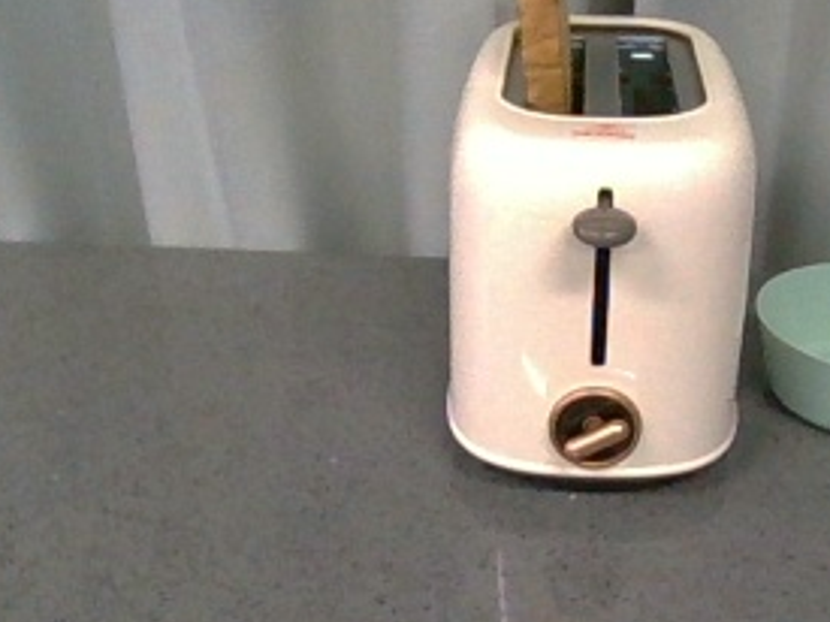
the cream toaster how wide
Round it. 0.12m.
